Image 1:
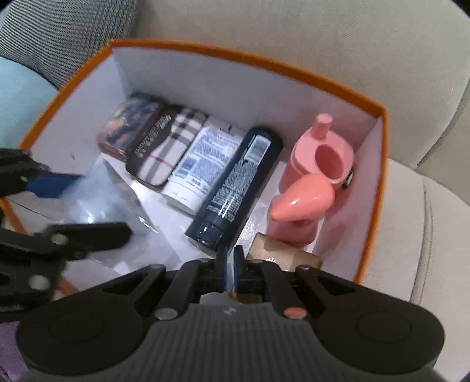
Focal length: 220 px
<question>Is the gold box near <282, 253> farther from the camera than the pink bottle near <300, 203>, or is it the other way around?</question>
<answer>Of the gold box near <282, 253> and the pink bottle near <300, 203>, the camera is farther from the gold box.</answer>
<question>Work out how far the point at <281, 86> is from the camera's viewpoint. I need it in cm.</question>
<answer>The point at <281, 86> is at a depth of 16.1 centimeters.</answer>
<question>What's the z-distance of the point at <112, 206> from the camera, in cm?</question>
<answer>The distance between the lens and the point at <112, 206> is 11.1 centimeters.</answer>
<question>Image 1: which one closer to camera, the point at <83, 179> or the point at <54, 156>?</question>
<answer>Of the point at <83, 179> and the point at <54, 156>, the camera is closer to the point at <83, 179>.</answer>
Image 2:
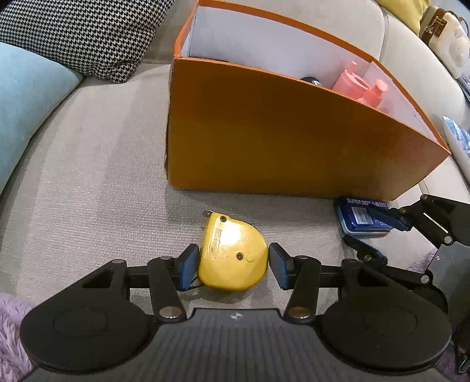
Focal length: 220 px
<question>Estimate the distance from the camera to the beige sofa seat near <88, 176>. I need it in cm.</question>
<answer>Relative to the camera, the beige sofa seat near <88, 176> sits at a depth of 17.0 centimeters.</answer>
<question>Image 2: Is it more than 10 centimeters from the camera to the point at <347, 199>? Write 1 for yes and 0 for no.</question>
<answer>1</answer>
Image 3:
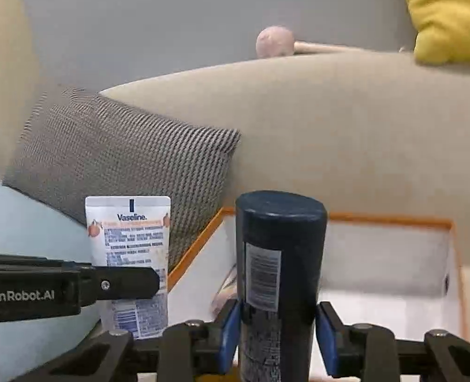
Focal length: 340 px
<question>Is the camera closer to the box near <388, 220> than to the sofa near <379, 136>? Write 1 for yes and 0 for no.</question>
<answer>1</answer>
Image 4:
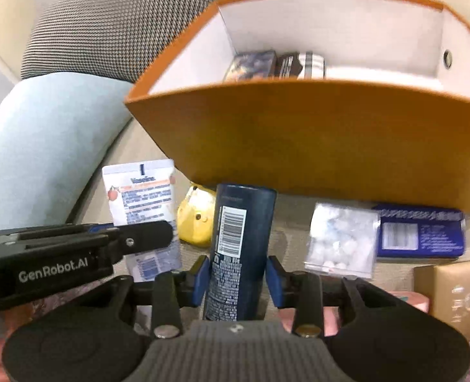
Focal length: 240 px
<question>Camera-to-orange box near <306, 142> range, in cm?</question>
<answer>From the viewpoint of this photo, the orange box near <306, 142> is 14.2 centimeters away.</answer>
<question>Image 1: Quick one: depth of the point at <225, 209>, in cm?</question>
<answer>The camera's distance to the point at <225, 209> comes out to 19.6 centimeters.</answer>
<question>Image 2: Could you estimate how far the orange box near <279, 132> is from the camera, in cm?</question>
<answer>In camera coordinates, the orange box near <279, 132> has a depth of 13.6 centimeters.</answer>
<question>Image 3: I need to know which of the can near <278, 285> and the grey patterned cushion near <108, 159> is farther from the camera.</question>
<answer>Given the can near <278, 285> and the grey patterned cushion near <108, 159>, the farther one from the lens is the grey patterned cushion.</answer>
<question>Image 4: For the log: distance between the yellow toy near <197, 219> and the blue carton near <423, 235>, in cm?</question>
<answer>The blue carton near <423, 235> lies at a distance from the yellow toy near <197, 219> of about 18.4 centimeters.</answer>
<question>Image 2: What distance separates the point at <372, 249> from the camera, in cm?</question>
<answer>Looking through the camera, the point at <372, 249> is about 17.0 centimeters away.</answer>
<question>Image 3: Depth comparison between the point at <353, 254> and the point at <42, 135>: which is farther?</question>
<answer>Of the two, the point at <353, 254> and the point at <42, 135>, the farther is the point at <42, 135>.</answer>
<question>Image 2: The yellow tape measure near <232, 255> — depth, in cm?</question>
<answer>The camera is separated from the yellow tape measure near <232, 255> by 13.9 centimeters.</answer>
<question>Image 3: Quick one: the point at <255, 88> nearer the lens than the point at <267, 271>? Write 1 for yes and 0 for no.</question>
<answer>0</answer>
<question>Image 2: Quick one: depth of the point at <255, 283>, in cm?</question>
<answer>The z-distance from the camera to the point at <255, 283> is 13.9 centimeters.</answer>
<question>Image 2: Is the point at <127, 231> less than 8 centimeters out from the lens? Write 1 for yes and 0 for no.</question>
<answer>0</answer>
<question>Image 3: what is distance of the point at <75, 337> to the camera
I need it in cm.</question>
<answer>The distance from the camera to the point at <75, 337> is 43.3 centimeters.</answer>
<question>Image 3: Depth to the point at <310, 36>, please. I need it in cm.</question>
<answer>Along the camera's viewing axis, the point at <310, 36> is 62.2 centimeters out.</answer>
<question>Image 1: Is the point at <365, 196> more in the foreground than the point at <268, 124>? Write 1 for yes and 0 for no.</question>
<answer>1</answer>
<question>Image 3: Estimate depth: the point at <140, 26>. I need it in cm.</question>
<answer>The point at <140, 26> is at a depth of 75.1 centimeters.</answer>
